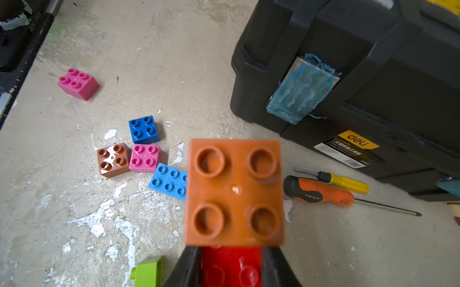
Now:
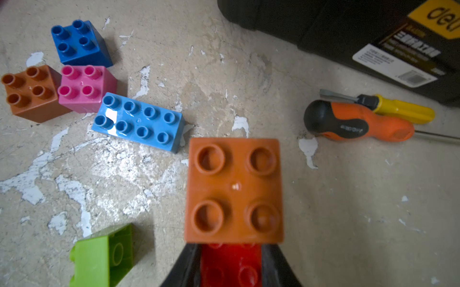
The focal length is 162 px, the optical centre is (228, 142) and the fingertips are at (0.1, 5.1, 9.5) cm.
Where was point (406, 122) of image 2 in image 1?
[348, 193]
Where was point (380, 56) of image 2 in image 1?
[329, 149]
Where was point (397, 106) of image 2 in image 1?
[343, 181]
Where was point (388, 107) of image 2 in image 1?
[337, 181]
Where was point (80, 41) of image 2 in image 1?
[147, 129]
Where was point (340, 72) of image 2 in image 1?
[307, 153]
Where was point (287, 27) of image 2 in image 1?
[273, 125]
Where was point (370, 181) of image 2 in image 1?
[328, 234]
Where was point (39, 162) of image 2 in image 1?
[105, 206]
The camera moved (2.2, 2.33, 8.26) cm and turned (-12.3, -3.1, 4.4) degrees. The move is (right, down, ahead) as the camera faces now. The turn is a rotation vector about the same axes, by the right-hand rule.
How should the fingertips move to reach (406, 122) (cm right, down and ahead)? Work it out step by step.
Match in image 1: (348, 193)
Lens distortion: small
Without the rotation = (348, 193) rotated by (12.3, 3.1, -4.4) degrees = (360, 148)
Shift in x = 360 - 406 = -46 px
Pixels from centre = 360 - 228 = 132 px
Depth = (focal length * move right - pixels from centre * move ahead) / shift = (162 * 2.2 - 132 * 8.26) / (-46) = (356.4 - 1090.32) / (-46) = -733.92 / (-46) = 16.0 cm
Right of the camera = (x - centre x) * depth / focal length = (406 - 228) * 16.0 / 162 = 17.6 cm
Down from the camera = (y - centre y) * depth / focal length = (122 - 142) * 16.0 / 162 = -2.0 cm
From the fingertips = (right, down, depth) - fingertips = (17.6, -2.0, 16.0) - (0.1, 5.1, 9.5) = (17.5, -7.1, 6.5) cm
Between the fingers? no
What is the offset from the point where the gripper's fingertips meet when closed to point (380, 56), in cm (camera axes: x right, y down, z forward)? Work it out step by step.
Match in image 1: (329, 149)
Lens distortion: small, but non-square pixels can throw off triangulation
Depth by eye: about 16.1 cm
Right of the camera: about 15.1 cm
Down from the camera: about -8.0 cm
From the fingertips = (right, down, depth) - fingertips = (15.1, -8.0, 16.1) - (0.1, 5.1, 9.5) = (15.0, -13.1, 6.6) cm
Between the fingers? no
